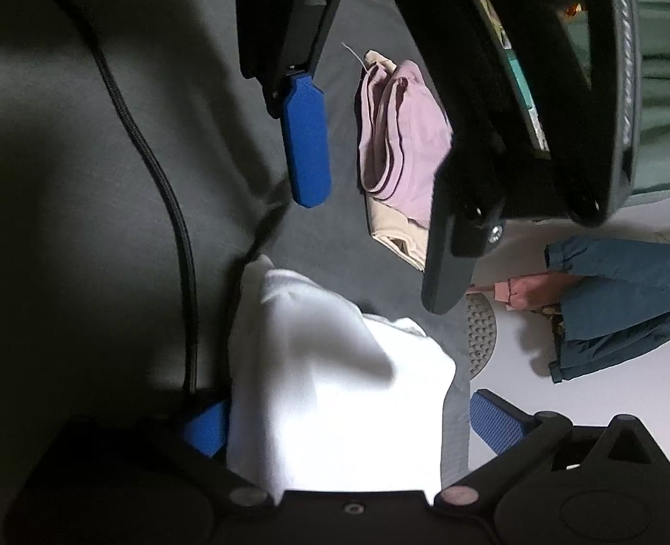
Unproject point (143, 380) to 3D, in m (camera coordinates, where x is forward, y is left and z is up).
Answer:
(0.116, 0.072, -0.038)

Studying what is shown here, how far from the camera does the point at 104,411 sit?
0.329ft

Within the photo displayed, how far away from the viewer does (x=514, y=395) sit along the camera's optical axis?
134.8 centimetres

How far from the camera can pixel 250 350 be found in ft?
0.442

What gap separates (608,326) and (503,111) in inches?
50.71

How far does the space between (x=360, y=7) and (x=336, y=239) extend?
0.318m

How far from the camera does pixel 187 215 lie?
144 millimetres

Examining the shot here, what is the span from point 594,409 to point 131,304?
1.621 m

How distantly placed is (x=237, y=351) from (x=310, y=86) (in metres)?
0.111

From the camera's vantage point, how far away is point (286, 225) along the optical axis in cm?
19.9

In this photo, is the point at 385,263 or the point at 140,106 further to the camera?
the point at 385,263

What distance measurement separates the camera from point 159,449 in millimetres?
68

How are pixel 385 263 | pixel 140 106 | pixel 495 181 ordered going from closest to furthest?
pixel 495 181 < pixel 140 106 < pixel 385 263

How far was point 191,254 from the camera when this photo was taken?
14.3cm

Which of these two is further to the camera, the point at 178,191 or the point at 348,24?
the point at 348,24

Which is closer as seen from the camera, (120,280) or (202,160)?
(120,280)

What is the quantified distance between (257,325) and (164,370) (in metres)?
0.042

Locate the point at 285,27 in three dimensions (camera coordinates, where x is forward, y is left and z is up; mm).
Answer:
(106, 19, 87)

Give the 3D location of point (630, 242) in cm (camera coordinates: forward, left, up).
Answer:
(86.2, -93.4, 12.3)

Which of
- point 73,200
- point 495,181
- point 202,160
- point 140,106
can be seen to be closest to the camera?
point 495,181

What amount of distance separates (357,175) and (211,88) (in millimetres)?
150

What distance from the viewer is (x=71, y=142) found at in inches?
3.92

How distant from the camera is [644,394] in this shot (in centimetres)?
101.3
